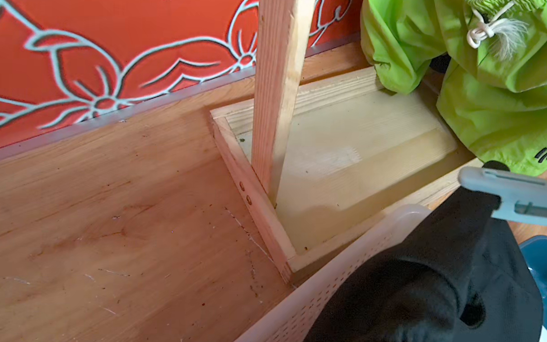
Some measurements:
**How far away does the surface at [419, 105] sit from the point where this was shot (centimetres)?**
56.0 centimetres

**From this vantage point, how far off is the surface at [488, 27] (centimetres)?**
34.4 centimetres

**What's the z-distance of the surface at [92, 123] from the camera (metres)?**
0.476 metres

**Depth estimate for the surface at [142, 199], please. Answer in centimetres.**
41.2 centimetres

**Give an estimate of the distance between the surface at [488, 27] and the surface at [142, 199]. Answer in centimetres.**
47.2 centimetres

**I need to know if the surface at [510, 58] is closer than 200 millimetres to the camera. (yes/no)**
no

